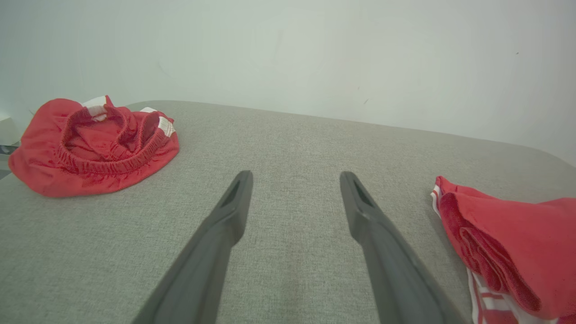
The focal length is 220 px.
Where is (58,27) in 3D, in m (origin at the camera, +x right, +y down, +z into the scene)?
(-0.599, -0.375, 0.521)

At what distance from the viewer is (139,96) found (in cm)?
61.9

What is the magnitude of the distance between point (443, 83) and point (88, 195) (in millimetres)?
798

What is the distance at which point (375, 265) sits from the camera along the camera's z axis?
7.1 centimetres

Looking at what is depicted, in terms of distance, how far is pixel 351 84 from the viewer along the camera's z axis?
0.604 meters

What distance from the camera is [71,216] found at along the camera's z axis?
20.0cm

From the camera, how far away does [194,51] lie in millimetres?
558

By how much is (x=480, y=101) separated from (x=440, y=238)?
639 mm

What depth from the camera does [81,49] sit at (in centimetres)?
55.2

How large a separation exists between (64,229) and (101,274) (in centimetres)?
6.7

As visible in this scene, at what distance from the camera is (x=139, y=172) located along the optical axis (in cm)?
24.4

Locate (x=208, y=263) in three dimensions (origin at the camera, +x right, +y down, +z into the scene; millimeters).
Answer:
(-24, 28, 65)

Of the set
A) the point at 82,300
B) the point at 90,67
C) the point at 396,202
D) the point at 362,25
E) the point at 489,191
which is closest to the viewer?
the point at 82,300

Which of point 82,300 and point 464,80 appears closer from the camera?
point 82,300

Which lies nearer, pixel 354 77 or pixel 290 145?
pixel 290 145

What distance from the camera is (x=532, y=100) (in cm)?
62.1

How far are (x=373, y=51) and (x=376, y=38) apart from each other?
3.1 centimetres
